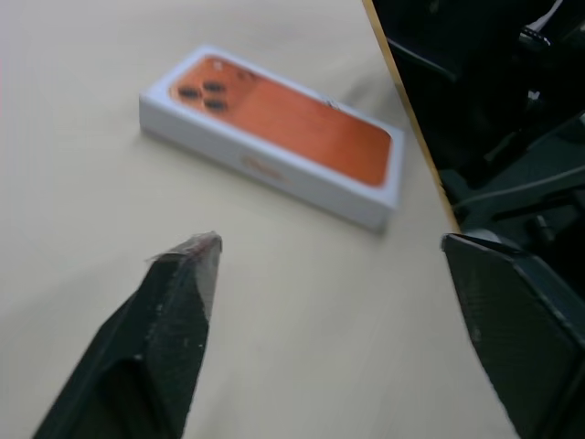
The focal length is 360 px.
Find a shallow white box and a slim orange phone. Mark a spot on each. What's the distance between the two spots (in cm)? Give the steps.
Shallow white box: pixel (226, 109), depth ≈ 21.4 cm
Slim orange phone: pixel (220, 89), depth ≈ 22.5 cm
Offset in the image plane ≈ 1.7 cm
Depth offset = 22.5 - 21.4 = 1.1 cm
Total distance = sqrt(offset in the image plane^2 + depth offset^2) = sqrt(1.7^2 + 1.1^2) = 2.0 cm
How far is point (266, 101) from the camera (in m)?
0.230
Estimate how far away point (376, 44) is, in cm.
39.7
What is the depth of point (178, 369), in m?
0.069
